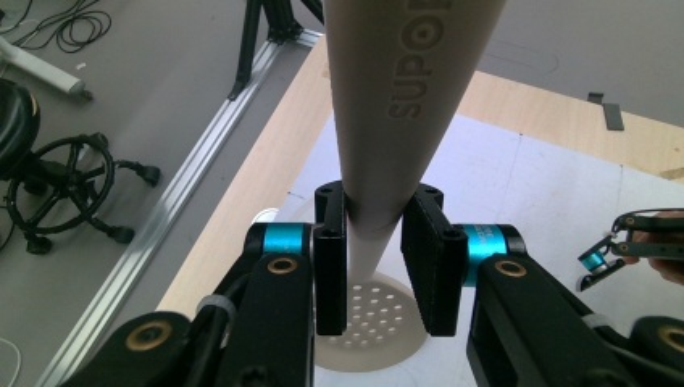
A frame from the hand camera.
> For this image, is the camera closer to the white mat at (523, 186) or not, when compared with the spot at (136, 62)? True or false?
True
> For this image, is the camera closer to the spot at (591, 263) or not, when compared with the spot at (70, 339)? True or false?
True
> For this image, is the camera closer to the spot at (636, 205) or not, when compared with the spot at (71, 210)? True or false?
True
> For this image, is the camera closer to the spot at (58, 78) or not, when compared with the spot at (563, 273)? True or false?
False
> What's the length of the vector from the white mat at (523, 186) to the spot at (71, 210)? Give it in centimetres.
134.1cm
